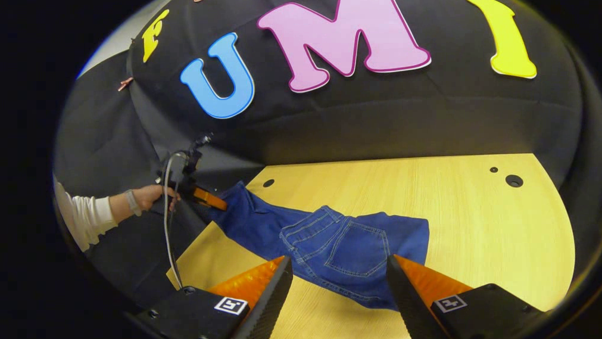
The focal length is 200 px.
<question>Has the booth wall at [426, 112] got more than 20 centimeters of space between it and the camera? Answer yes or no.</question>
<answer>Yes.</answer>
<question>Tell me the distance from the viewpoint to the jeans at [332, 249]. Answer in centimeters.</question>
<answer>37.3 centimeters.</answer>
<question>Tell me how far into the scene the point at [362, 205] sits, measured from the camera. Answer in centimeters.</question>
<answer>49.0 centimeters.</answer>
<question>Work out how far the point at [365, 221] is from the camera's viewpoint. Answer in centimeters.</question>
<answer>40.7 centimeters.</answer>
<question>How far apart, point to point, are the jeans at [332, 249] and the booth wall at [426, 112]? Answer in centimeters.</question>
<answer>45.6 centimeters.</answer>
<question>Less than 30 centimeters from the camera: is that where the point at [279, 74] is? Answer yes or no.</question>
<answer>No.</answer>
